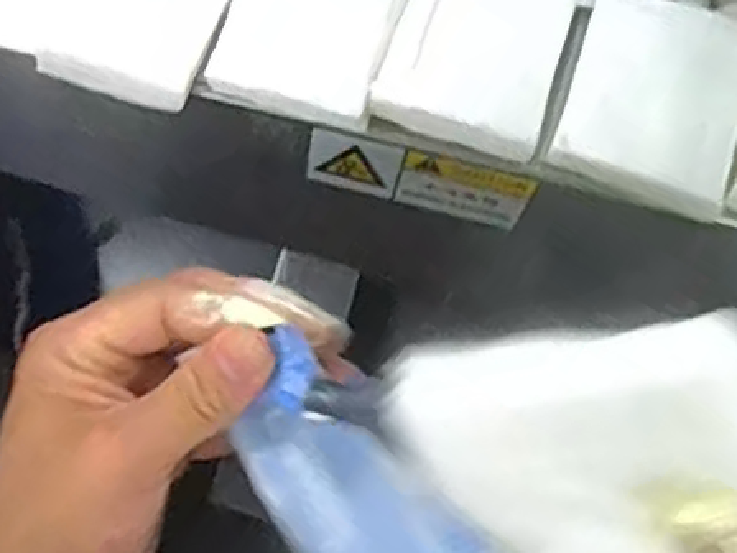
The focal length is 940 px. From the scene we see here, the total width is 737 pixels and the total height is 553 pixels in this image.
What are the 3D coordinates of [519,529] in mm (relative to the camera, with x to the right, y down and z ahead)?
(42, 73, 295)

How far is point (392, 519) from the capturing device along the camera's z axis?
0.316 meters

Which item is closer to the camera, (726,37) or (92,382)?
(92,382)

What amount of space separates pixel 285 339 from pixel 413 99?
0.495ft

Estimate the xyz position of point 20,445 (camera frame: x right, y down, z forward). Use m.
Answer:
(-0.116, 0.056, 0.306)

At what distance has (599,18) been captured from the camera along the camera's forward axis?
0.437 metres

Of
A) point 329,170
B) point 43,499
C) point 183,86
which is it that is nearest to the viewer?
point 43,499

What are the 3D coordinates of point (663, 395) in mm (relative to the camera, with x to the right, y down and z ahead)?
(73, 29, 257)

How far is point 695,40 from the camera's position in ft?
1.420

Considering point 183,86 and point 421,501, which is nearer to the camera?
point 421,501

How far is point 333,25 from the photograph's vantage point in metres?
0.423

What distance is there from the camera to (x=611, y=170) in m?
0.414

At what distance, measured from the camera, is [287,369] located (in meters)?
0.309

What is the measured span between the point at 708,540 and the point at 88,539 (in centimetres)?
17.7

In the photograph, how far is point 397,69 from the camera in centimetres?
41.8

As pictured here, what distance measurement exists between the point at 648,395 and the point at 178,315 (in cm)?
14.9

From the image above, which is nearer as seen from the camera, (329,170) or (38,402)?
(38,402)

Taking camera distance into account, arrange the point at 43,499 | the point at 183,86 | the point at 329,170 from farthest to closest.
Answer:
1. the point at 329,170
2. the point at 183,86
3. the point at 43,499

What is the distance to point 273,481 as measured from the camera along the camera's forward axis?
322 mm

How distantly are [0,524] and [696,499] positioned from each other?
0.206m

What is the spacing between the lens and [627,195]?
1.379ft

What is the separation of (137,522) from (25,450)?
0.144 ft

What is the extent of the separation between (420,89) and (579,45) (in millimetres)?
76
